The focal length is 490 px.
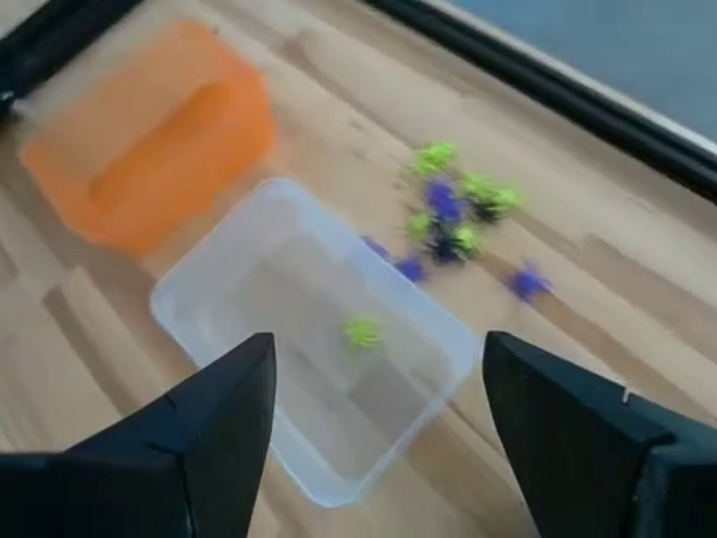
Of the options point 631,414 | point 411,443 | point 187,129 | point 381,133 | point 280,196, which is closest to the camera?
point 631,414

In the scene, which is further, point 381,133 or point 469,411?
point 381,133

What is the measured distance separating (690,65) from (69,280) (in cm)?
160.4

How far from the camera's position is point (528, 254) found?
35.3 centimetres

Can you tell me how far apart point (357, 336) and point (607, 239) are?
190mm

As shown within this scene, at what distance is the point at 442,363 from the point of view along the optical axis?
0.335m

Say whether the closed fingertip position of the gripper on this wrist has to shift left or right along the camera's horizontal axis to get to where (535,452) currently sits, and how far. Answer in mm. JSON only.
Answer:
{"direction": "right", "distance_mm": 24}

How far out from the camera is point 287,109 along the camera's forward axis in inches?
17.24

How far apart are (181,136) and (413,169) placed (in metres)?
0.220

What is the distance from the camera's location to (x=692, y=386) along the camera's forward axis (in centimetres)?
30.6

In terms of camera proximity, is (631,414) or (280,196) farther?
(280,196)

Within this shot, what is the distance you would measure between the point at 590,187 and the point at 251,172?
10.70 inches

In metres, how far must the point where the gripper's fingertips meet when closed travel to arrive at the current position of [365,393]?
0.236

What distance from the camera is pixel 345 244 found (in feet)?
1.159

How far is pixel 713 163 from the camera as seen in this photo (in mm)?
342

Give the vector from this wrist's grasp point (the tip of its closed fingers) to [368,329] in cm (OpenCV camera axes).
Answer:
(0.0, 2.5, 24.2)

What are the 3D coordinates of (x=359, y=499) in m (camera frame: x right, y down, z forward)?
(0.000, 0.149, 0.313)

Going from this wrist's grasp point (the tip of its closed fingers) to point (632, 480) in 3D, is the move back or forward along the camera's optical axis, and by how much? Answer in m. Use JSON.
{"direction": "back", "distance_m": 0.048}

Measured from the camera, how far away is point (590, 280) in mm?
340

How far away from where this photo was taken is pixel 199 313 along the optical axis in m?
0.373

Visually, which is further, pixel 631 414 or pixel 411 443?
pixel 411 443

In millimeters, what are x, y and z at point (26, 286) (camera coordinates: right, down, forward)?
(-294, 15, 414)

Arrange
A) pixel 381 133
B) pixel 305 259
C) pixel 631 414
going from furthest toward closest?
pixel 381 133
pixel 305 259
pixel 631 414

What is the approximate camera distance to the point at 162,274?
1.300 ft

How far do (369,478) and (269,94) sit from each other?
340mm

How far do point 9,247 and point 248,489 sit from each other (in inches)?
18.34

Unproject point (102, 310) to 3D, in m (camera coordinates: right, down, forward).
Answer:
(-0.213, 0.034, 0.393)
